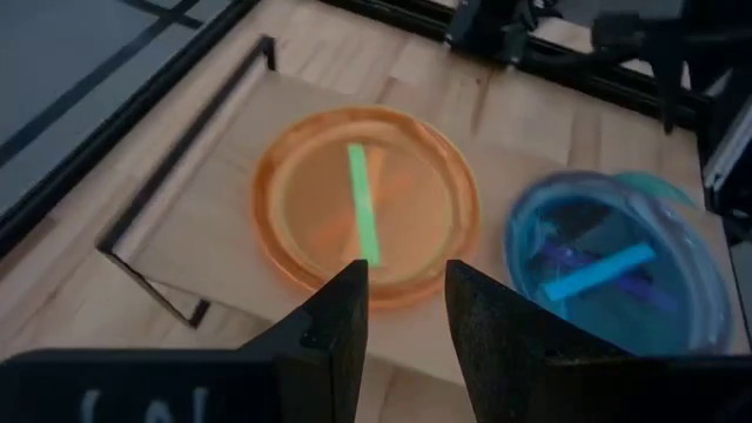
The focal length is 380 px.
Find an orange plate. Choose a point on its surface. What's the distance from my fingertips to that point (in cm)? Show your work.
Where the fingertips would meet: pixel (414, 282), depth ≈ 11.0 cm
Orange plate: pixel (315, 202), depth ≈ 26.3 cm
Ahead = object depth - fingertip depth = 26.3 - 11.0 = 15.3 cm
Right of the fingertips ≈ -5.4 cm
Down from the fingertips ≈ -2.8 cm
Total distance = √(ahead² + right² + down²) = √(15.3² + (-5.4)² + (-2.8)²) = 16.5 cm
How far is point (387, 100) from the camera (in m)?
0.534
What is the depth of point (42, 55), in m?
1.813
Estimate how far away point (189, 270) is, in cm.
23.2
